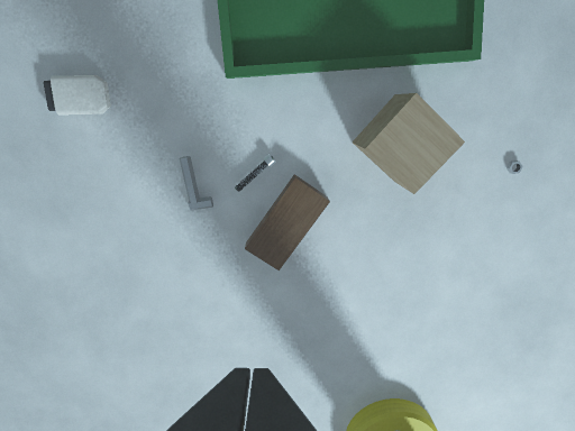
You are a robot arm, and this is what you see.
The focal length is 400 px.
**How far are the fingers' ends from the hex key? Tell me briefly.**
Around 21.6 cm to the hex key.

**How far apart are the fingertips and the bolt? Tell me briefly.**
It's 21.1 cm.

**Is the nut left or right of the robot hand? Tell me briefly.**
Pretty sure it's right.

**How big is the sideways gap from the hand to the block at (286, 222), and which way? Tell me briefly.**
I'd say 1.0 cm to the right.

